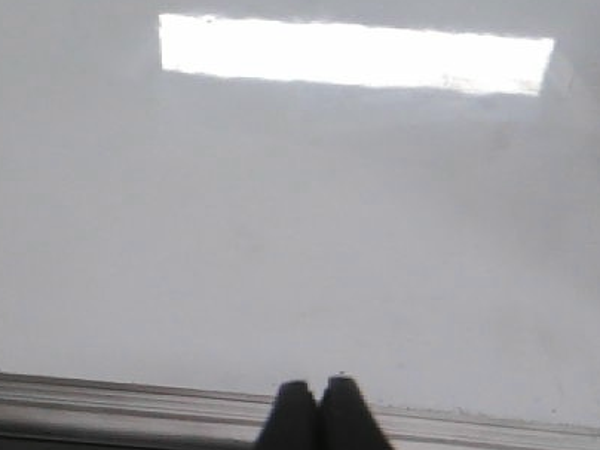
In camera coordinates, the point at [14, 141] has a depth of 0.295m.
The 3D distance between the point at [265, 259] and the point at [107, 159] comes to 0.075m.
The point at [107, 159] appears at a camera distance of 0.294m.
